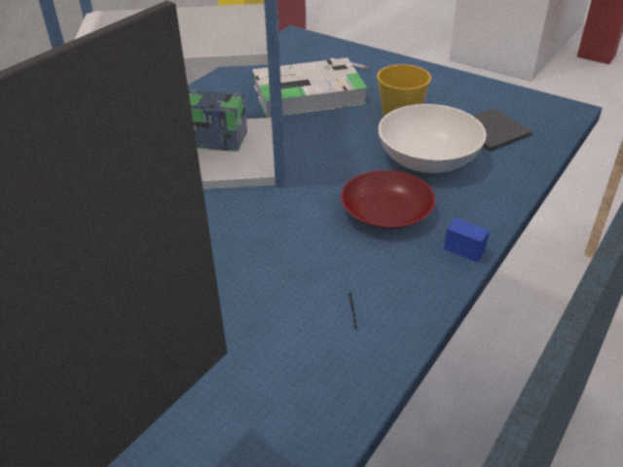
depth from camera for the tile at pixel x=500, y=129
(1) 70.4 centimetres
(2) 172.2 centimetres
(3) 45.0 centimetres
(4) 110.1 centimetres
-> 4
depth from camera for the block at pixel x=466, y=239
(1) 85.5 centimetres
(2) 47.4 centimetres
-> 1
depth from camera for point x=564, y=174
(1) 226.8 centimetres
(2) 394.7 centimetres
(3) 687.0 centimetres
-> 1
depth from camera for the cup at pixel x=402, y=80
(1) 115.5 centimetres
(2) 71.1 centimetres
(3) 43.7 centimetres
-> 1
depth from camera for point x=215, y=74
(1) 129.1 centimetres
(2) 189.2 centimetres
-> 1
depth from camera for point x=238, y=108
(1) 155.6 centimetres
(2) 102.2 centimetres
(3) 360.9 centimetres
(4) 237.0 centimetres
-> 2
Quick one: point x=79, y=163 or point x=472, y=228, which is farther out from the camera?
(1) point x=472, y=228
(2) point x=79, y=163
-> 1
